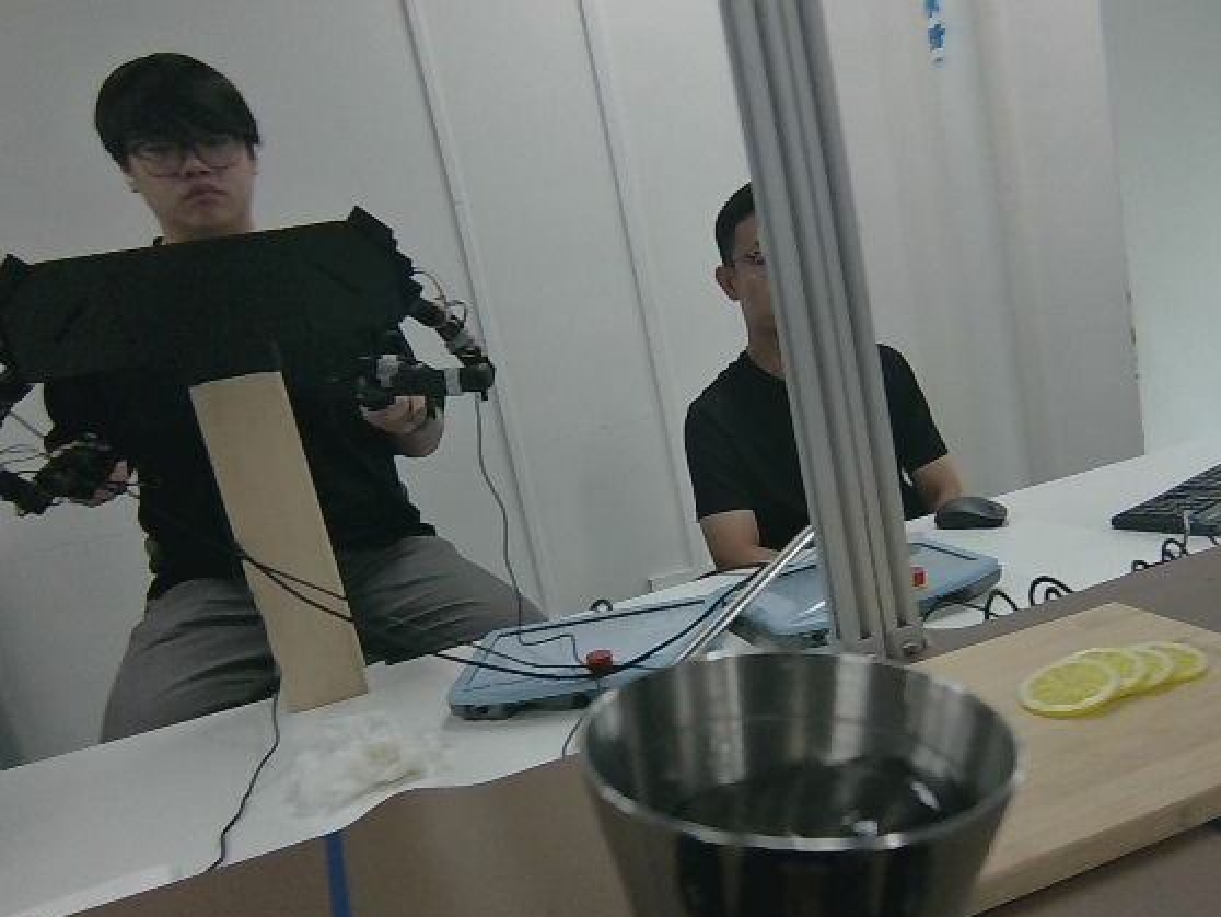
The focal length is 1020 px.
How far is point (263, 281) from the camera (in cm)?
112.0
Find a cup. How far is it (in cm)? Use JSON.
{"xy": [799, 808], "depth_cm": 14.4}
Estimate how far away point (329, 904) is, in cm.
55.6
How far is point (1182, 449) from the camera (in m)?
1.74
